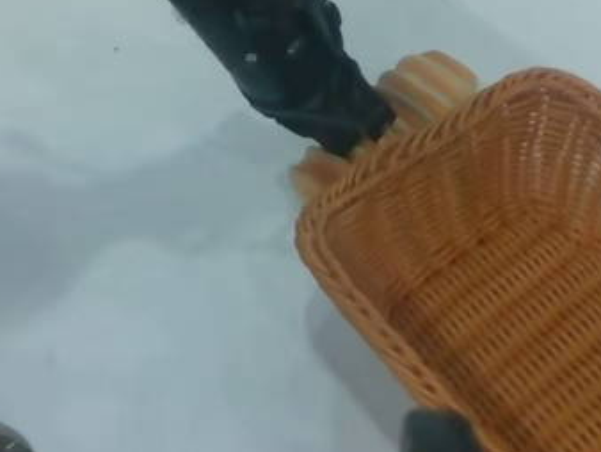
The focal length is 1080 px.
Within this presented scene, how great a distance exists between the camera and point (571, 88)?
60.2 centimetres

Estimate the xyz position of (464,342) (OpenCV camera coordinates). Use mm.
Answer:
(91, 64, 599)

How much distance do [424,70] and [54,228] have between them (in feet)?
0.84

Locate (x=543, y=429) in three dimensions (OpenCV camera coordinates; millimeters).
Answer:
(125, 105, 565)

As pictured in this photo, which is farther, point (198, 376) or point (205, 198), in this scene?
point (205, 198)

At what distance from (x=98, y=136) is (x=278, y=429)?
25.8 centimetres

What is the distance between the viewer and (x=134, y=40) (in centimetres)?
79.1

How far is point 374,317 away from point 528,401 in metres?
0.11

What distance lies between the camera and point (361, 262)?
0.59 m

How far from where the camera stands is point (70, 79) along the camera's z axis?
2.536 ft

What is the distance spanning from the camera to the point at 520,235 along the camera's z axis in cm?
63.9

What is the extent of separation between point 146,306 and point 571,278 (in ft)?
0.82

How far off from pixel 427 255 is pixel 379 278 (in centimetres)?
3.5

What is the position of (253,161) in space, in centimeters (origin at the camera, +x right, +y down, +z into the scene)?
(-3.1, -4.3, 71.1)

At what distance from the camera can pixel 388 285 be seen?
0.61 metres

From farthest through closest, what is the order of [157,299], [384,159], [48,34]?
[48,34], [157,299], [384,159]

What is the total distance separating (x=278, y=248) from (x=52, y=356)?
0.492 ft

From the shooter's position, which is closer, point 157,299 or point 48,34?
point 157,299

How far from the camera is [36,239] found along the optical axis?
0.69m

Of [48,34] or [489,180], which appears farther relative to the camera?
[48,34]

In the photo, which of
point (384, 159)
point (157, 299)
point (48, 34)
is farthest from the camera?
point (48, 34)

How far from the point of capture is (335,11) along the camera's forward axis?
0.57 metres

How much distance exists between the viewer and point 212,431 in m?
0.60
